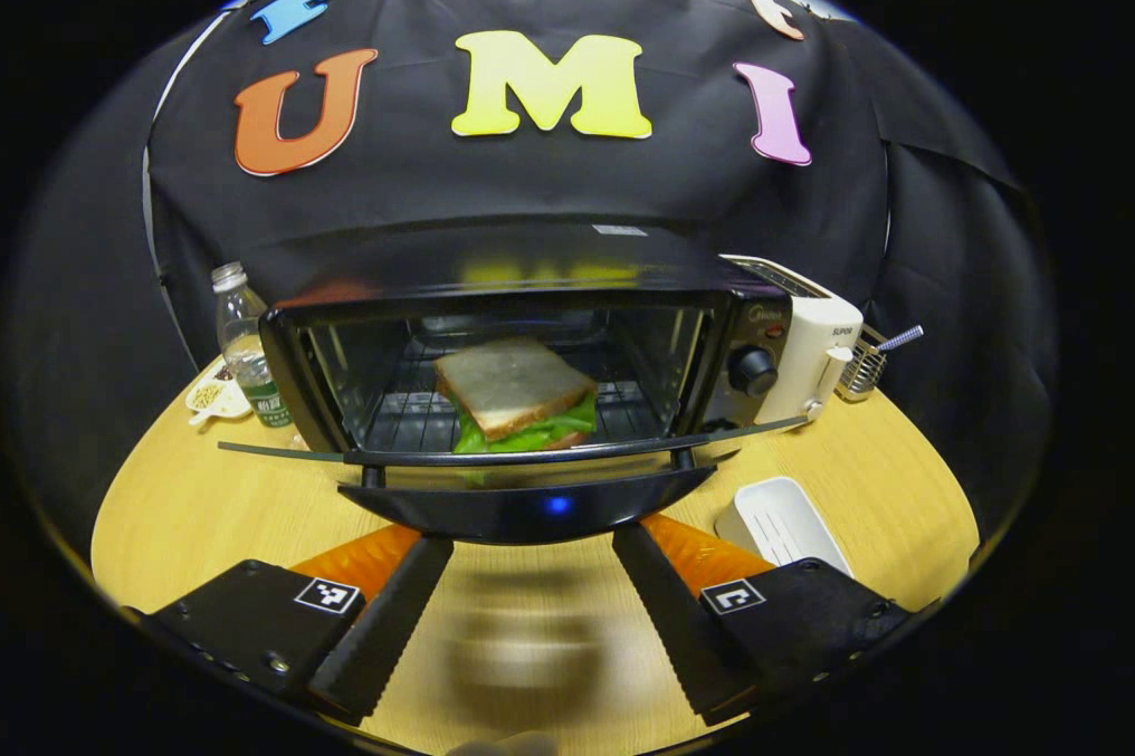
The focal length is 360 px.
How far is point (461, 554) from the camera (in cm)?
22.3
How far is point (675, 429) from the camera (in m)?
0.24
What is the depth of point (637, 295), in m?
0.18
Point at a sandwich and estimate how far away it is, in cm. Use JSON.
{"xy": [522, 396], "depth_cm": 24.4}
